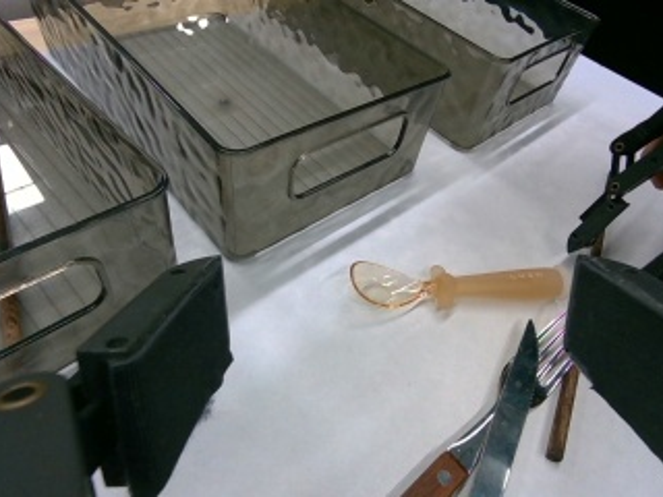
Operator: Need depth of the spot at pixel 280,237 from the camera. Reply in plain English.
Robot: Approximately 25.5 cm.
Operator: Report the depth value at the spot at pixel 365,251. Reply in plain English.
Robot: The camera is 26.5 cm from the spot at pixel 365,251.
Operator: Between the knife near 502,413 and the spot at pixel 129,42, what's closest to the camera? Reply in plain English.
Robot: The knife near 502,413 sits closer.
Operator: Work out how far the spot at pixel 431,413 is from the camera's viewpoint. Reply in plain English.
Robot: It's 20.7 cm away.
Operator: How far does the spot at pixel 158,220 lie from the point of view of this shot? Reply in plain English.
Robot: Estimated at 18.0 cm.
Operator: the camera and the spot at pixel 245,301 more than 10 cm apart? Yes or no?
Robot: Yes
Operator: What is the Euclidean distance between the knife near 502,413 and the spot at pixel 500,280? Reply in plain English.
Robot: Roughly 7.4 cm in a straight line.
